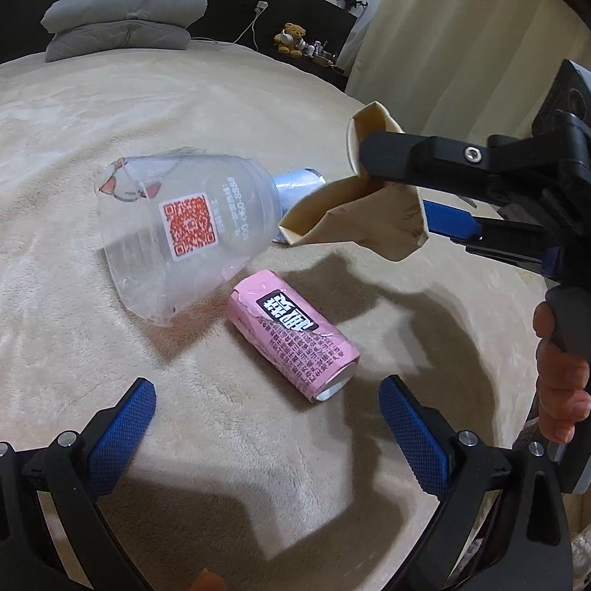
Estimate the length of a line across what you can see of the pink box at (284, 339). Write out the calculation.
Physical size ≈ 2.9 cm
Opposite edges: (266, 359), (315, 309)
Apparent size = sqrt((315 - 266)^2 + (359 - 309)^2) = 70 px
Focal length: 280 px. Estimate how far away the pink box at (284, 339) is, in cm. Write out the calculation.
Distance from the camera = focal length * physical size / apparent size = 280 * 2.9 / 70 = 11.6 cm
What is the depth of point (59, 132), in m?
0.177
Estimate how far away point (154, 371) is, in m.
0.110
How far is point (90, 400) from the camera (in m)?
0.092
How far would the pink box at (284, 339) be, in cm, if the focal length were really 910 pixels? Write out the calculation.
Distance from the camera = focal length * physical size / apparent size = 910 * 2.9 / 70 = 37.7 cm
